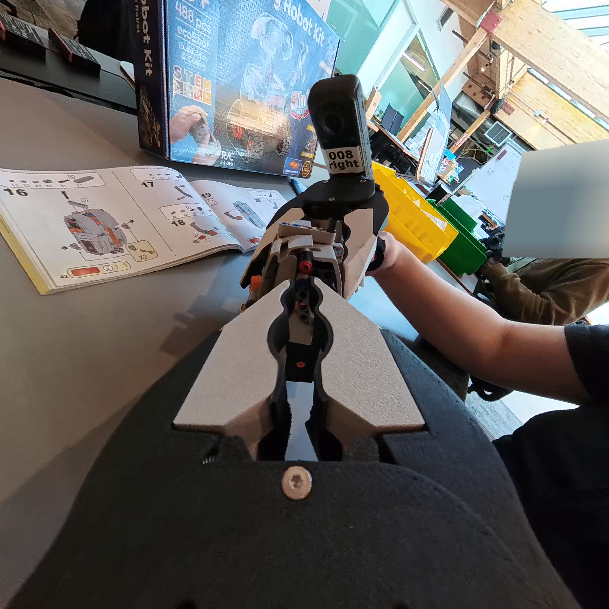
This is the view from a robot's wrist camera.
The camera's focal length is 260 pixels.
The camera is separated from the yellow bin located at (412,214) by 628mm.
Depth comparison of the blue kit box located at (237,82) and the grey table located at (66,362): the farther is the blue kit box.
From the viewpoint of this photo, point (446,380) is 356mm away.
